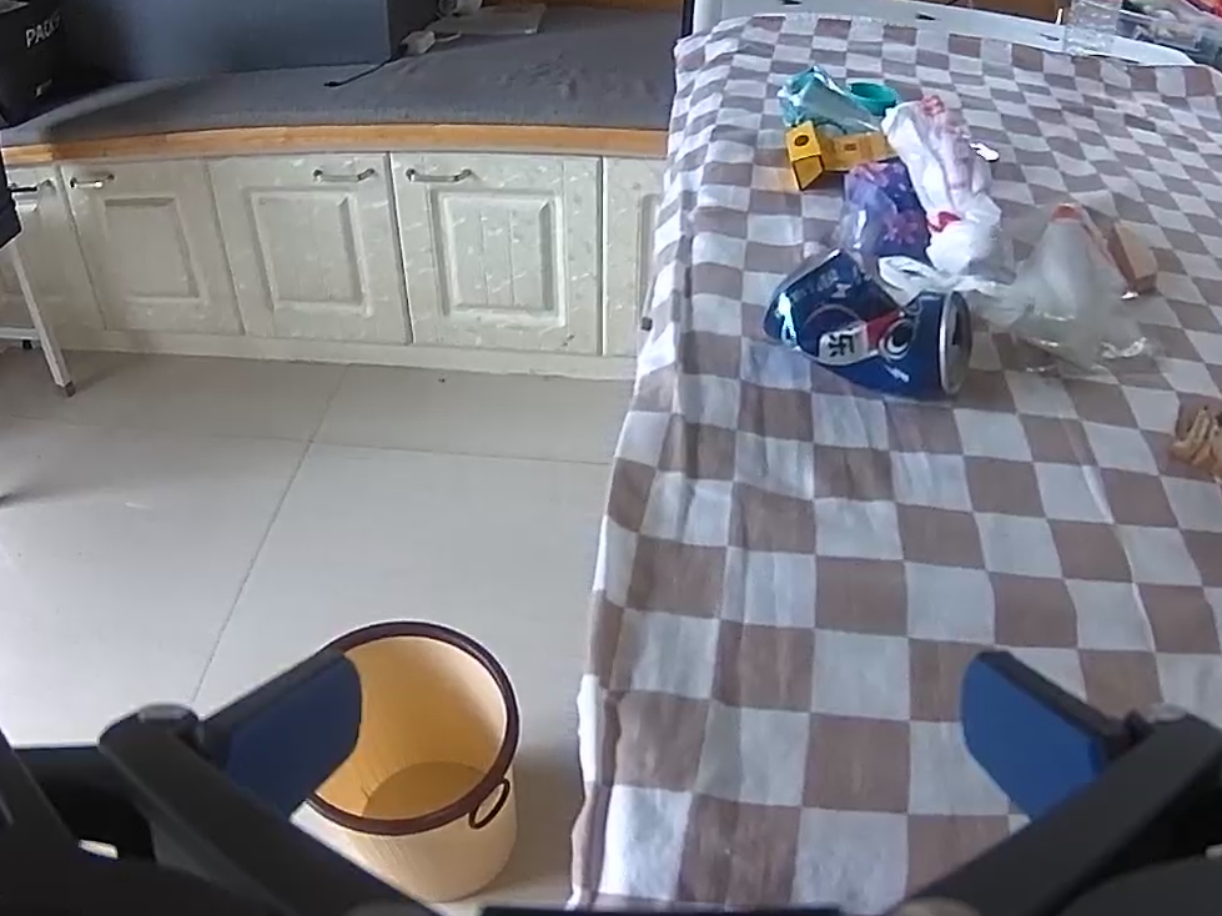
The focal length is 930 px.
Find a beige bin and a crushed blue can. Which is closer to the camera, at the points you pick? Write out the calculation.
Beige bin: pixel (458, 840), depth ≈ 83.2 cm
Crushed blue can: pixel (888, 345), depth ≈ 45.2 cm
Compare the depths: 45.2 < 83.2
Answer: crushed blue can
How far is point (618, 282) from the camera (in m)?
1.53
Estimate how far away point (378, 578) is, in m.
1.31
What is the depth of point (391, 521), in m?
1.39
